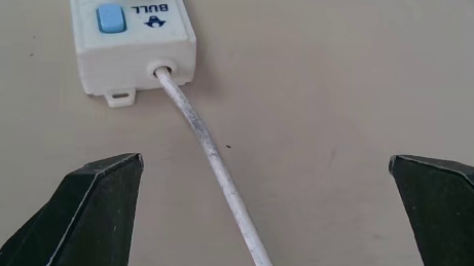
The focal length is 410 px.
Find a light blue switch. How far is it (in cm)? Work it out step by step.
Position in the image: (109, 13)
Endpoints: (97, 20), (124, 16)
Span in the image = sqrt((124 - 97)**2 + (20 - 16)**2) = 27 px
Actual span ~ 1.3 cm
Distance from the camera = focal length * actual span / span in the image = 410 * 1.3 / 27 = 19.7 cm
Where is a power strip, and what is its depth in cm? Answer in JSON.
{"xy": [132, 30], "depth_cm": 19.7}
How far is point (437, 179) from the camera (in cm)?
8.2
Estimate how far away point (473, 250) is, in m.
0.071
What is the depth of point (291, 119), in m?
0.224
